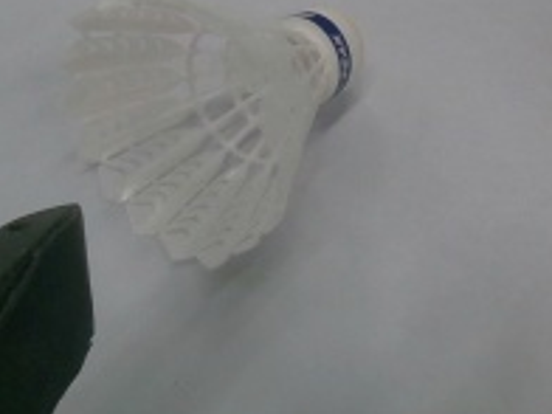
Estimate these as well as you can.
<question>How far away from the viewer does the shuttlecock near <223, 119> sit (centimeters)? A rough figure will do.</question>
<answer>17</answer>
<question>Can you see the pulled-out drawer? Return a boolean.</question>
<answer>false</answer>
